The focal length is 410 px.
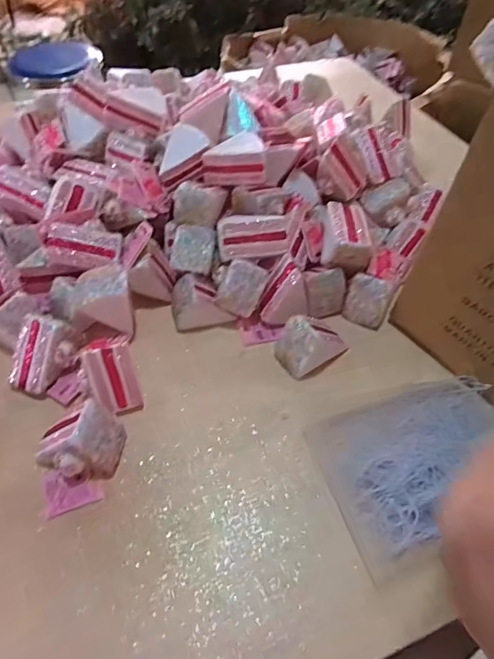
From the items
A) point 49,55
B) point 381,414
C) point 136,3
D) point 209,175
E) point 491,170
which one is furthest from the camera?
point 136,3

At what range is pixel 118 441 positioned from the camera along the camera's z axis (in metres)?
0.445

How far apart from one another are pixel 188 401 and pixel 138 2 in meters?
2.579

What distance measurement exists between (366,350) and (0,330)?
514 millimetres

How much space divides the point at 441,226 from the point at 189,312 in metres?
0.339

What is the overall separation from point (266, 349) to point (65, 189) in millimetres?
349

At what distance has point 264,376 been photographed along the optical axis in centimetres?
53.6

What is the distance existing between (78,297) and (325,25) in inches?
81.87

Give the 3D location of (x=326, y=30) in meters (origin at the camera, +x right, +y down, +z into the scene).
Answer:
(0.375, -1.407, 1.952)

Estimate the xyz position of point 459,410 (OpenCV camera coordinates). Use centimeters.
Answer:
(25.0, 9.5, 48.8)

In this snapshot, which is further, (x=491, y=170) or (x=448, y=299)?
(x=448, y=299)

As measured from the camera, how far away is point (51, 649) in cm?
53.2

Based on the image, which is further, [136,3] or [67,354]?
[136,3]

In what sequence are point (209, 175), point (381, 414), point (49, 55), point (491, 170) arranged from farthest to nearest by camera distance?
point (49, 55), point (209, 175), point (381, 414), point (491, 170)

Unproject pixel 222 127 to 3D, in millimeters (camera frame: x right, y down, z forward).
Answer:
(-39, -315, 647)

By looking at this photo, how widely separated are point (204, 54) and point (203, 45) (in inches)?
1.71

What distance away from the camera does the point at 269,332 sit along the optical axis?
0.569 meters

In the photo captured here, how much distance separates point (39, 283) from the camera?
58.9 cm

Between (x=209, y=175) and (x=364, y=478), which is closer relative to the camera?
(x=364, y=478)

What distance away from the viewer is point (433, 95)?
5.083 ft

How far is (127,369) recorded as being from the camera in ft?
1.491

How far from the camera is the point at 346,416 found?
0.489 m

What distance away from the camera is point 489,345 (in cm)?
47.7
